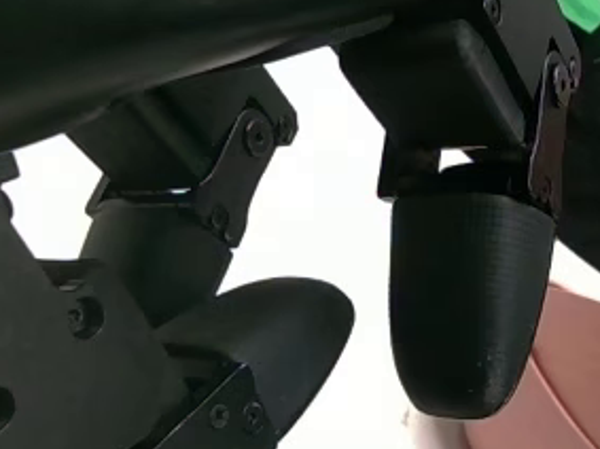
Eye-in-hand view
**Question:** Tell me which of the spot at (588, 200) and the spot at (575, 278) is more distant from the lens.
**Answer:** The more distant is the spot at (588, 200).

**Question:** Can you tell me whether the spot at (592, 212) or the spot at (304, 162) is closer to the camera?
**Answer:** The spot at (304, 162) sits closer.

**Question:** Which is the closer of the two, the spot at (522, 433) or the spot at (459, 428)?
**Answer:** Closer: the spot at (522, 433)

